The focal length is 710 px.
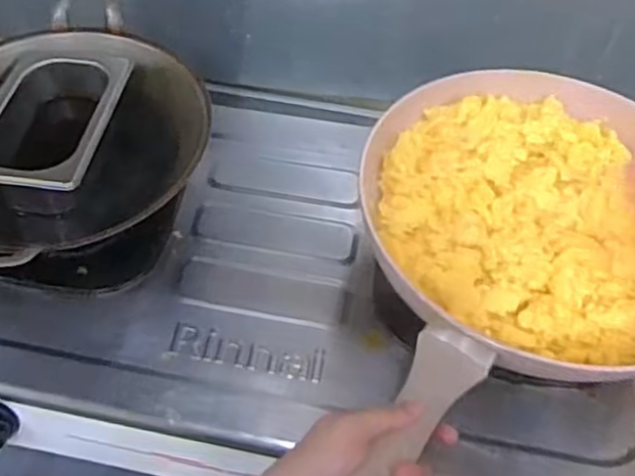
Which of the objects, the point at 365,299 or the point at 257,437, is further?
the point at 365,299

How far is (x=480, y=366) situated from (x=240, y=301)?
0.236 metres

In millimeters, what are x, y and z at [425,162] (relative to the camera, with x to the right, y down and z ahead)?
(94, -68, 638)

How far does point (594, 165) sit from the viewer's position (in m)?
0.637

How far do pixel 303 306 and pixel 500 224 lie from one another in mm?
187

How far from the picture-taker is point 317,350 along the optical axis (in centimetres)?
61.6

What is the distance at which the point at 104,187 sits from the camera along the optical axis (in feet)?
2.062

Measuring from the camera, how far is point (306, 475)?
428 mm

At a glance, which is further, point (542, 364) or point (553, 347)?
point (553, 347)

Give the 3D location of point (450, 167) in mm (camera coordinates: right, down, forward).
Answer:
(113, -61, 629)

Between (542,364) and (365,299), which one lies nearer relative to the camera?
(542,364)

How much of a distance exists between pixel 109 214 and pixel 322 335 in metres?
0.221

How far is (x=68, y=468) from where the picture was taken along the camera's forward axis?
628 mm

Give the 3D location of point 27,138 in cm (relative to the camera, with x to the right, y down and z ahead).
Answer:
(-27.2, -9.3, 63.2)

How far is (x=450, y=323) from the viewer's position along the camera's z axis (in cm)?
52.4

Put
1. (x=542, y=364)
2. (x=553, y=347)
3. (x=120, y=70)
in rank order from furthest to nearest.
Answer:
(x=120, y=70) → (x=553, y=347) → (x=542, y=364)

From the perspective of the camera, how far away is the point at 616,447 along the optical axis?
0.606m

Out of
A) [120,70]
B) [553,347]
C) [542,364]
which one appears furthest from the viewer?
[120,70]

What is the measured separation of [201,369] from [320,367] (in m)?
0.101

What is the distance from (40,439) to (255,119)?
40.1 cm

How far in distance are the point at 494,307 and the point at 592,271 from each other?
8.5 centimetres

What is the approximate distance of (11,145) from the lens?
1.933 ft

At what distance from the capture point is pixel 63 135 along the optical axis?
0.660m
